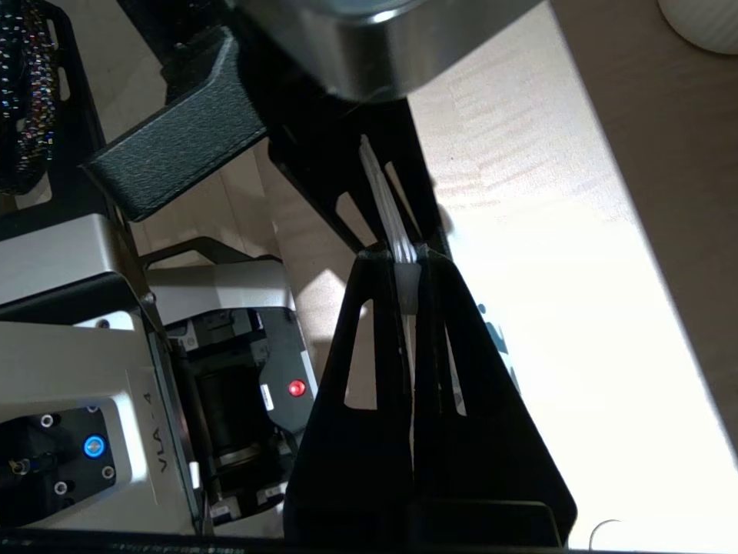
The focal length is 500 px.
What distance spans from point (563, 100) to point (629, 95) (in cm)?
4.0

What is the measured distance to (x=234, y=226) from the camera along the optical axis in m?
1.134

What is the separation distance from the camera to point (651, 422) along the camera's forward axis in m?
0.271

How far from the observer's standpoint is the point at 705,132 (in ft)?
0.970

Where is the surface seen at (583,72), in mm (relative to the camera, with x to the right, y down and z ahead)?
(133, -126, 305)

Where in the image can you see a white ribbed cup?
(736, 24)

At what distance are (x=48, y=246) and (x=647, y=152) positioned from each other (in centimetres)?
44.5

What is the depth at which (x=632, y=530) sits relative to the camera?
26.2 centimetres

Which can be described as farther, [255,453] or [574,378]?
[255,453]

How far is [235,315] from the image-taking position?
0.852m

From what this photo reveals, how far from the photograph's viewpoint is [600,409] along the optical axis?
273mm

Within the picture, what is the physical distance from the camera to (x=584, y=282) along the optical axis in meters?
0.285

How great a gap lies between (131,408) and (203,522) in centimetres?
12.2

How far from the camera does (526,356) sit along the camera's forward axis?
280mm

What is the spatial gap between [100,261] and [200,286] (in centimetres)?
43.8

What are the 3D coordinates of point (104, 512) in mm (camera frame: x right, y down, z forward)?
(-151, 134, 278)

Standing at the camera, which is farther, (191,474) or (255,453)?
(255,453)

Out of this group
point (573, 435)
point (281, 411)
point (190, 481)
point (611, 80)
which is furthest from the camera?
point (281, 411)
